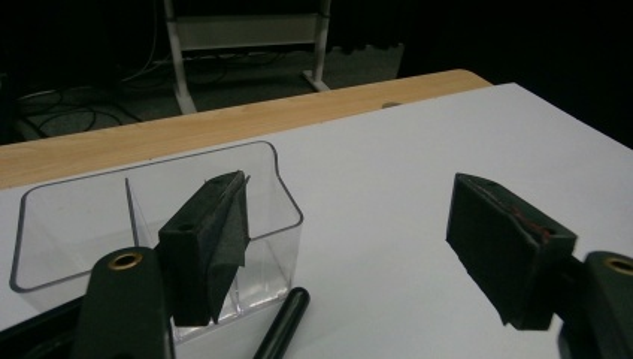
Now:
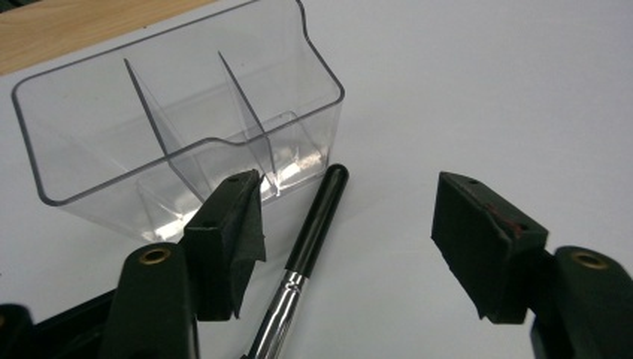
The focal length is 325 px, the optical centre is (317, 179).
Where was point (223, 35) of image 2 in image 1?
[210, 168]
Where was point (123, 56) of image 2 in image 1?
[125, 176]
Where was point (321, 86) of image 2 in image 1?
[286, 214]
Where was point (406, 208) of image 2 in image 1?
[365, 338]
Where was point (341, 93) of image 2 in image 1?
[300, 218]
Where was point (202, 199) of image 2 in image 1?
hidden
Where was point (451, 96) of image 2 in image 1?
[409, 234]
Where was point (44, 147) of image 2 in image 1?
[31, 243]
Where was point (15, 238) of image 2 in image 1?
out of view
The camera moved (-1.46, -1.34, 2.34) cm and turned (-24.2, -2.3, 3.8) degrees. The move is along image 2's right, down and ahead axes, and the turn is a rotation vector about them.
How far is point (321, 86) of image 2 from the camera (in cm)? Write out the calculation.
Match in image 1: (286, 214)
Lens distortion: small
Without the rotation = (286, 214) rotated by (24.2, 2.3, -3.8) degrees = (296, 75)
Disparity in x = 296 - 321 = -25 px
Pixels from centre = 296 - 317 = -21 px
Depth = (focal length * move right - pixels from centre * move ahead) / disparity = (325 * (-1.46) - (-21) * 2.34) / (-25) = (-474.5 - (-49.14)) / (-25) = -425.36 / (-25) = 17.0 cm
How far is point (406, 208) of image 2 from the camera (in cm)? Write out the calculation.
Match in image 1: (365, 338)
Lens distortion: small
Without the rotation = (365, 338) rotated by (24.2, 2.3, -3.8) degrees = (378, 187)
Disparity in x = 378 - 406 = -28 px
Pixels from centre = 378 - 317 = 61 px
Depth = (focal length * move right - pixels from centre * move ahead) / disparity = (325 * (-1.46) - 61 * 2.34) / (-28) = (-474.5 - 142.74) / (-28) = -617.24 / (-28) = 22.0 cm
